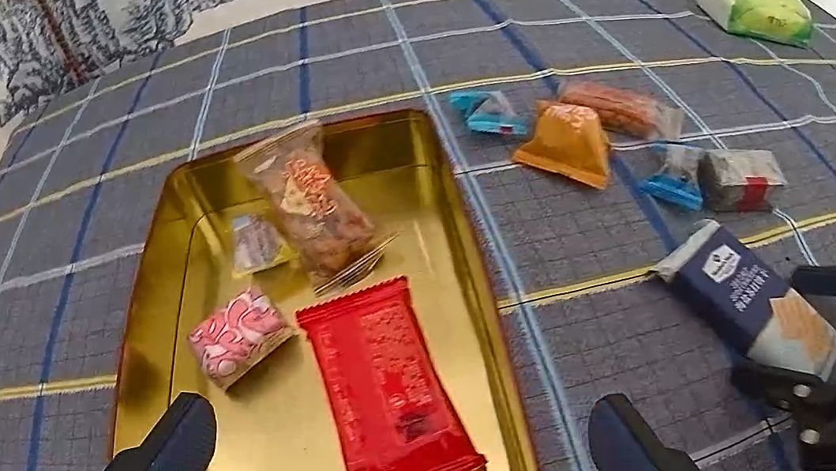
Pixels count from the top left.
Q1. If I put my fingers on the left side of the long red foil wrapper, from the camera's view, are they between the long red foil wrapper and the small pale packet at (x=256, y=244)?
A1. yes

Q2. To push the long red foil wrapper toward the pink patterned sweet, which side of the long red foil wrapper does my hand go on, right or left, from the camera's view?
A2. right

